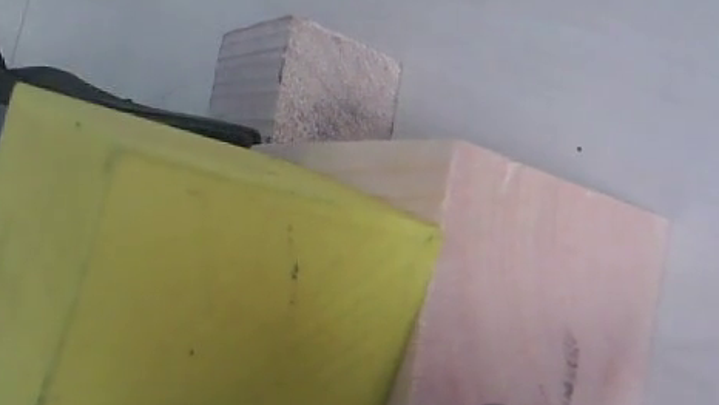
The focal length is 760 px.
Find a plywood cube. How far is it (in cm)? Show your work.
Pixel: (304, 82)
Edges: (215, 73), (398, 88)
Size in the image = √((398 − 215)² + (88 − 73)²) = 184 px
Actual size ≈ 6.8 cm
Distance = focal length × actual size ÷ size in the image = 760 × 6.8 ÷ 184 = 28.1 cm
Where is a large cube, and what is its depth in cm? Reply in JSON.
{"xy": [546, 300], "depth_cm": 16.3}
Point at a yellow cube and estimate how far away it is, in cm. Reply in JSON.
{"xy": [182, 330], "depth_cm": 11.7}
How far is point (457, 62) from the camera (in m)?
0.269
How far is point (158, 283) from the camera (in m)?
0.113
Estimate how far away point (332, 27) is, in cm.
33.0
